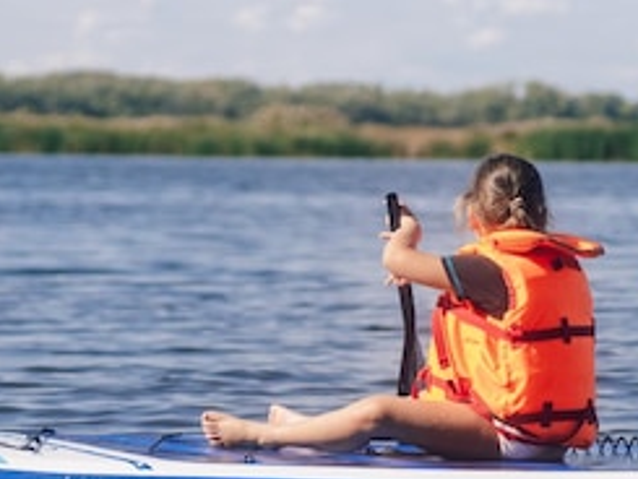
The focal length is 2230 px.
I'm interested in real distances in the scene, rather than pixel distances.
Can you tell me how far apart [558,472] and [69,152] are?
2185 inches

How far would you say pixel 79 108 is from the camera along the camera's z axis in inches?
2713

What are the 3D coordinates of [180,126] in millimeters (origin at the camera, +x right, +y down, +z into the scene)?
(-3721, -3061, 60729)

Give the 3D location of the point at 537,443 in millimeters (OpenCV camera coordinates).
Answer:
(670, 627, 6821)

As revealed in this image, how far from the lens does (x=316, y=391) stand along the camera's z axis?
11.0m

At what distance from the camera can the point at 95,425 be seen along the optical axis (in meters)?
9.42

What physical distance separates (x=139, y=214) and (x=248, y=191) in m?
9.32

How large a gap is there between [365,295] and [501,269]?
10.2 metres

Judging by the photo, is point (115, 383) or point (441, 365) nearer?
point (441, 365)

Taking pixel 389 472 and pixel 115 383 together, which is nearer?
pixel 389 472

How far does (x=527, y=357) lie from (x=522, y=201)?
47 cm

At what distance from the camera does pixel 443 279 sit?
21.5ft

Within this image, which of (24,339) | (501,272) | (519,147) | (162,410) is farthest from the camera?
(519,147)

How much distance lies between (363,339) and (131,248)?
895 cm

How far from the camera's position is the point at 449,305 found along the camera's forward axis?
6.77 metres

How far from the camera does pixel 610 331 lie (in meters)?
14.1

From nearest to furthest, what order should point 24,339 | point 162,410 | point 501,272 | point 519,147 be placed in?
point 501,272
point 162,410
point 24,339
point 519,147

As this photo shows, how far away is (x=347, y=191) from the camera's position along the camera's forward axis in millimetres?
39453

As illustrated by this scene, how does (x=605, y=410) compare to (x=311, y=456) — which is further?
(x=605, y=410)

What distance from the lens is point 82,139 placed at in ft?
186

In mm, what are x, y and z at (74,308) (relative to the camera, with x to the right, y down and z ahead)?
(-1653, 467, 15245)

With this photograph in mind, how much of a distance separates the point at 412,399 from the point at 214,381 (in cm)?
454

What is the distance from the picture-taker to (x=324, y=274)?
746 inches
